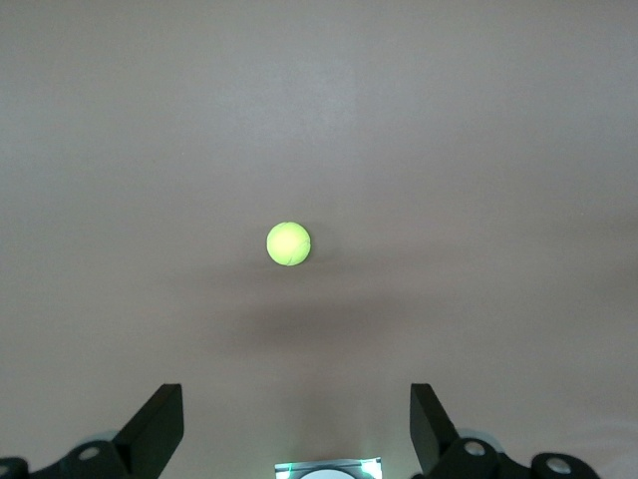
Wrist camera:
[request] How far should the jaws open to grab the tennis ball (centimetres)? Roughly is fine.
[reply] 6
